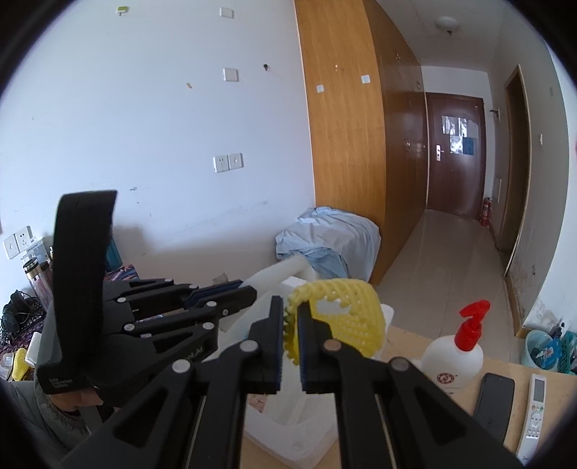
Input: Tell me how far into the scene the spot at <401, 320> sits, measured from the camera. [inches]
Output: Around 51.2 in.
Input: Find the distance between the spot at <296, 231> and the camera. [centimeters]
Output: Around 149.0 cm.
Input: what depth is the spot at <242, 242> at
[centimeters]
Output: Around 133.1 cm.
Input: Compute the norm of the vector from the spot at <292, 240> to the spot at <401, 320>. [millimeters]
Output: Around 925 mm.
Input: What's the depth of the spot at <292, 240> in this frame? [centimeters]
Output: Around 141.9 cm.
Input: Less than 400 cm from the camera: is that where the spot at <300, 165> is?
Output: Yes.
